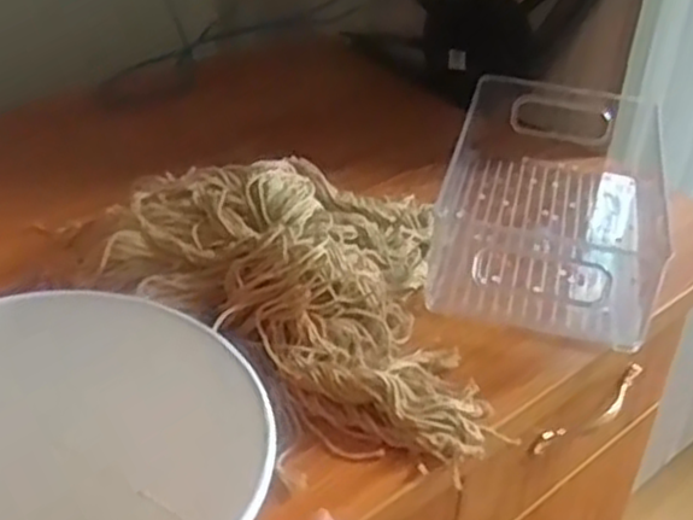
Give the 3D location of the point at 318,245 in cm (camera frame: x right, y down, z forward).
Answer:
(-1.6, -0.9, 53.4)

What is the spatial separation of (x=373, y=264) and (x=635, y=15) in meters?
0.343

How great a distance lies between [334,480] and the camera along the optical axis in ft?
1.564

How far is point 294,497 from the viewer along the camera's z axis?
468mm

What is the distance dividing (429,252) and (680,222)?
24.3 centimetres

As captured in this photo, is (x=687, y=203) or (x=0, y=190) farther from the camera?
(x=0, y=190)

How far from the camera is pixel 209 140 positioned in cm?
94.9

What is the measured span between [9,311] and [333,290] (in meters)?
0.214

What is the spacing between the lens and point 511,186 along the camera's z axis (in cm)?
75.4

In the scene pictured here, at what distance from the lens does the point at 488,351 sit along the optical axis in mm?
573

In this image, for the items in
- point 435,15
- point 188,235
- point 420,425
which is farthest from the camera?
point 435,15

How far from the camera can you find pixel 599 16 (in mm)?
776

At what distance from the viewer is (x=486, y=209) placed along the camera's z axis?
72.7 centimetres

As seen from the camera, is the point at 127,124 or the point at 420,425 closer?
the point at 420,425

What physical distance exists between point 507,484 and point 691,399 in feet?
2.674

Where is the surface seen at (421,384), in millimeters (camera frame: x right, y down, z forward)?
(44, 72, 527)

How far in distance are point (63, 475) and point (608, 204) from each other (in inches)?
20.82

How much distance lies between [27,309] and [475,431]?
0.843 ft

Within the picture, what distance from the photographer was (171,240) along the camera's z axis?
1.812 feet

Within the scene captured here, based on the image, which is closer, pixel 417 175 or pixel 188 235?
pixel 188 235

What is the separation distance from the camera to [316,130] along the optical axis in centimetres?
93.3

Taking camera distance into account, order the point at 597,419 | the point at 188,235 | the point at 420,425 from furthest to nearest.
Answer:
the point at 597,419 > the point at 188,235 > the point at 420,425

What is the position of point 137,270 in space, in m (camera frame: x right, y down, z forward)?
(-0.127, 0.007, 0.554)
